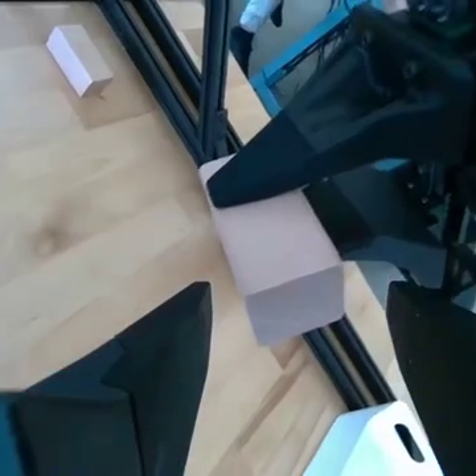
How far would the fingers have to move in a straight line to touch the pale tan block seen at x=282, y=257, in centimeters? 2.0
